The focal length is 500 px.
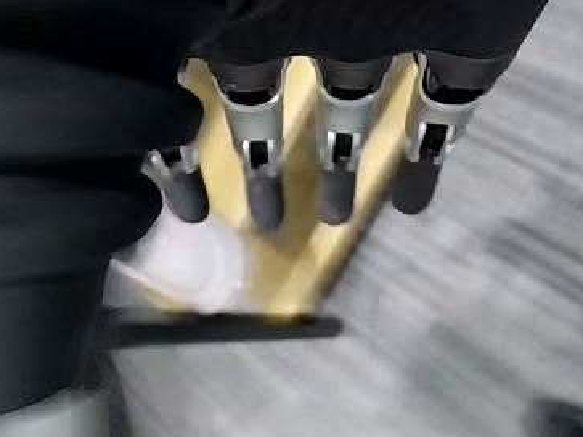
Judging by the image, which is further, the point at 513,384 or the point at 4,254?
the point at 513,384

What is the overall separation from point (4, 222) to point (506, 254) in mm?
597

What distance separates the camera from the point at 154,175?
0.514 feet

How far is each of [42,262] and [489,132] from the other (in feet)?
1.994

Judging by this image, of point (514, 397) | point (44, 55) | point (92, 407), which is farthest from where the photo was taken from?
point (514, 397)

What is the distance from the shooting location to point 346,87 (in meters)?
0.137

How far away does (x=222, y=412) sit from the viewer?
85.5 cm

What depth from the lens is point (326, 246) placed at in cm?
59.9

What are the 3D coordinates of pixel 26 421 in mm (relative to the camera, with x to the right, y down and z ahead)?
(-44, 34, 81)

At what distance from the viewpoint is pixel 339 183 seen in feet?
0.604

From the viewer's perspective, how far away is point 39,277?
0.067 m

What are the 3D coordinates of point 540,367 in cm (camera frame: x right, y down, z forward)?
(28.4, 16.8, 55.4)

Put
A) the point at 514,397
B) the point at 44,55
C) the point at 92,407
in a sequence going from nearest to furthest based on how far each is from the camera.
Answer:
the point at 44,55 → the point at 92,407 → the point at 514,397

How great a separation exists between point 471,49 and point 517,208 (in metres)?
0.537

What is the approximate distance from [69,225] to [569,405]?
61.2 centimetres

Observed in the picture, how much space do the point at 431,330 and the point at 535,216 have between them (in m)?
0.182

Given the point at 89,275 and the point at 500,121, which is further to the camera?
the point at 500,121

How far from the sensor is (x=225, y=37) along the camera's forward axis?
0.088 metres

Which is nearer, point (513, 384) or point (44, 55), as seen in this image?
point (44, 55)

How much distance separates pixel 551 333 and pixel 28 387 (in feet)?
1.929

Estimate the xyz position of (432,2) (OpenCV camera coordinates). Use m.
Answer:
(0.021, -0.032, 0.082)

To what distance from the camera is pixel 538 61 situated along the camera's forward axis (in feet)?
1.916

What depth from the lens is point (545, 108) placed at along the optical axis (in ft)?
1.891
